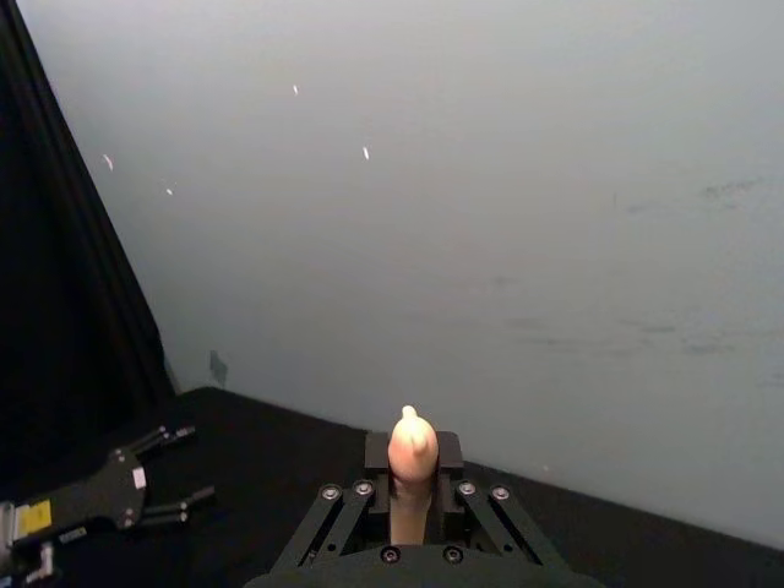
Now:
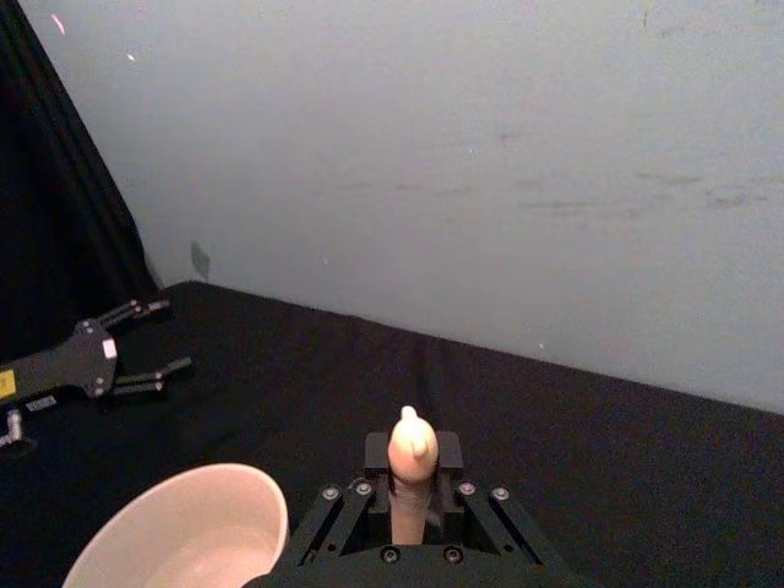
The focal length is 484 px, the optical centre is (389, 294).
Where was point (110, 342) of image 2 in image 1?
[140, 471]
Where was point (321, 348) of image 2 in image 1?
[335, 464]
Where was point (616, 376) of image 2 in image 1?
[620, 501]
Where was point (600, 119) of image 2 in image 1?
[584, 273]
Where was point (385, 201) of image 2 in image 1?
[395, 328]
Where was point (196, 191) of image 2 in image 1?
[219, 306]
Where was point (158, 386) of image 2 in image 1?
[183, 517]
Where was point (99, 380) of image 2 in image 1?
[129, 511]
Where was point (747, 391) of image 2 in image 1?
[747, 523]
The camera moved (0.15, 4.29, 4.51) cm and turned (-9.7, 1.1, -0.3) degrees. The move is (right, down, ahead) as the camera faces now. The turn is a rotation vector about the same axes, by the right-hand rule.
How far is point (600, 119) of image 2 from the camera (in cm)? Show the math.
Match in image 1: (584, 273)
Lens distortion: small
Corrected for the turn = (584, 273) rotated by (9.7, -1.1, 0.3) degrees = (578, 191)
Parallax in y = 191 − 119 = 72 px
Pixels from centre = 191 − 294 = -103 px
Depth = (focal length × move down − pixels from centre × move ahead) / parallax = (484 × 4.29 − (-103) × 4.51) / 72 = (2076.36 − (-464.53)) / 72 = 2540.89 / 72 = 35.3 cm
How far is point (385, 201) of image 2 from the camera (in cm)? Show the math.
Match in image 1: (395, 328)
Lens distortion: small
Corrected for the turn = (395, 328) rotated by (9.7, -1.1, 0.3) degrees = (386, 246)
Parallax in y = 246 − 201 = 45 px
Pixels from centre = 246 − 294 = -48 px
Depth = (focal length × move down − pixels from centre × move ahead) / parallax = (484 × 4.29 − (-48) × 4.51) / 45 = (2076.36 − (-216.48)) / 45 = 2292.84 / 45 = 51.0 cm
